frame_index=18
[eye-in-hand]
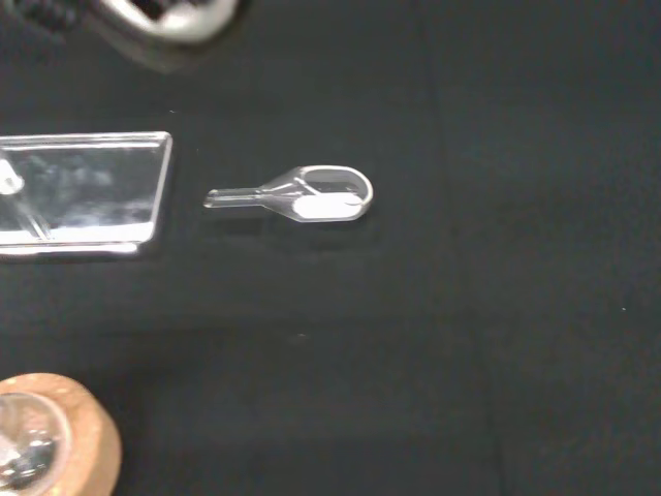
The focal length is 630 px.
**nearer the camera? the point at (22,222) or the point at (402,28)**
The point at (22,222).

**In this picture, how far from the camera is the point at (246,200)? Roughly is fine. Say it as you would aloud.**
Forty-two centimetres.

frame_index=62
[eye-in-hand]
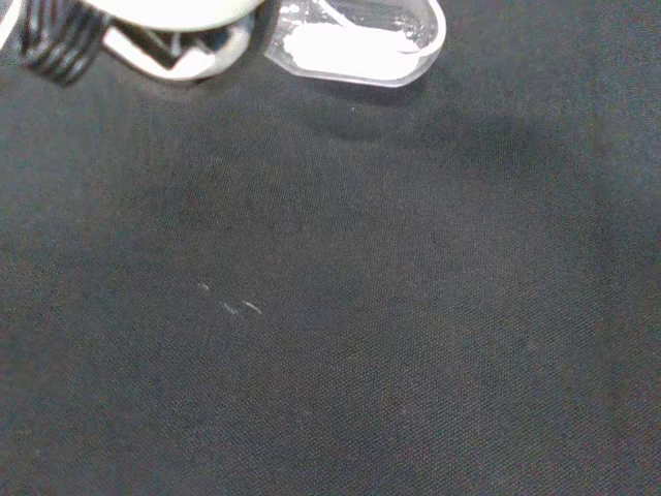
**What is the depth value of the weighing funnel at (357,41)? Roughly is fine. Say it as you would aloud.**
Twenty-one centimetres.

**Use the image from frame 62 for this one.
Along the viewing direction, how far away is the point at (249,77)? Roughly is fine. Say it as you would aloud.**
Twenty-one centimetres.

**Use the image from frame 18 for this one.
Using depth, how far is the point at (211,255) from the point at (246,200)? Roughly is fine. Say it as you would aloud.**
Five centimetres.

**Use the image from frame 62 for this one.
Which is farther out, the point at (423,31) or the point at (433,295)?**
The point at (423,31).

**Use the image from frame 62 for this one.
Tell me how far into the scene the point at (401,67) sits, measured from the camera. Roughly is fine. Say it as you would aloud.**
Twenty-one centimetres.

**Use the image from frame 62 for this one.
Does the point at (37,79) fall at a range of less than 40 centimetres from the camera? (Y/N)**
Y.

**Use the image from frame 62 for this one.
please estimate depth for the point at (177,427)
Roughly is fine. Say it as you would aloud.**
Sixteen centimetres.

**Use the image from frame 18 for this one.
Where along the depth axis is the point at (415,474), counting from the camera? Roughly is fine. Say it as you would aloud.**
Thirty-one centimetres.

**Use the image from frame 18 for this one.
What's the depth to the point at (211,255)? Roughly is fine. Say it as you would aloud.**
Thirty-nine centimetres.

